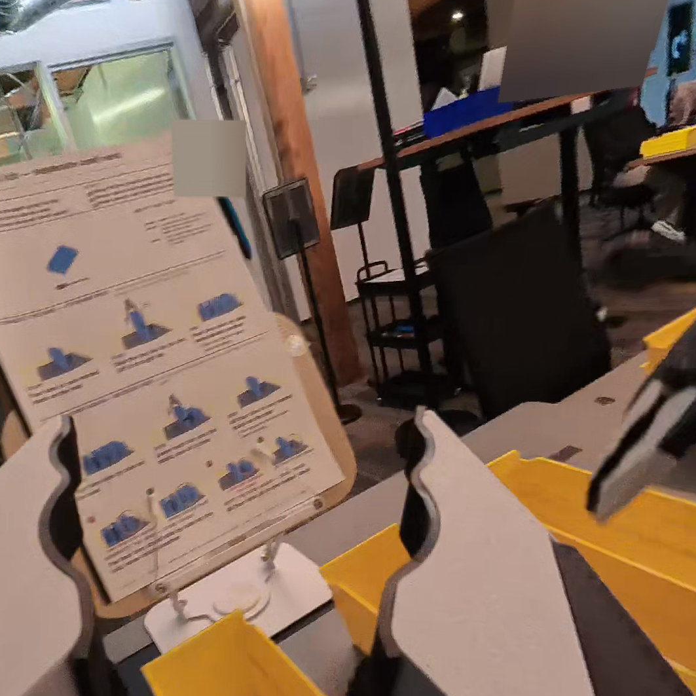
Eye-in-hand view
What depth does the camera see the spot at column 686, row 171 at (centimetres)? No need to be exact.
454 centimetres or so.

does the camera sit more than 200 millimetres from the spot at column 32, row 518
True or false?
false

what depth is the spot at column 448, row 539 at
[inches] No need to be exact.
The spot at column 448, row 539 sits about 3 inches away.

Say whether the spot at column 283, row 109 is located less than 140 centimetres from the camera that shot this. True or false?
false

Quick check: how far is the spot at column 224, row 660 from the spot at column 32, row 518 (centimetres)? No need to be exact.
approx 46 centimetres

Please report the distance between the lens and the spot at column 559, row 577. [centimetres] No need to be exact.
About 8 centimetres.

